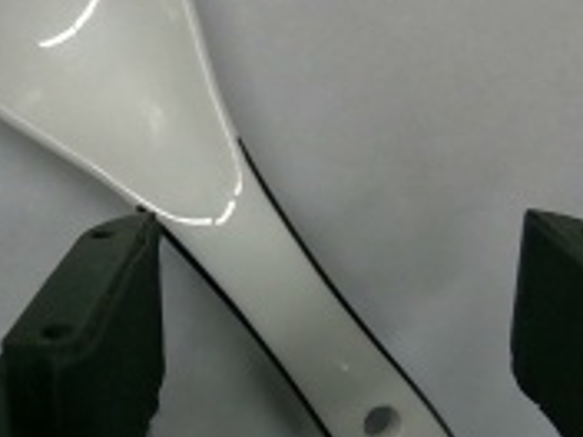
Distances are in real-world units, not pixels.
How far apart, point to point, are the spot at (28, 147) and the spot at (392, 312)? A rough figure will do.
about 7 cm

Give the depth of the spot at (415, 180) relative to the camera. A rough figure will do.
about 12 cm

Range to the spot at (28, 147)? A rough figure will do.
about 12 cm

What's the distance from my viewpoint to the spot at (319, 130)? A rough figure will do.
about 12 cm

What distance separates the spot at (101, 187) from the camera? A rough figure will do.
about 12 cm

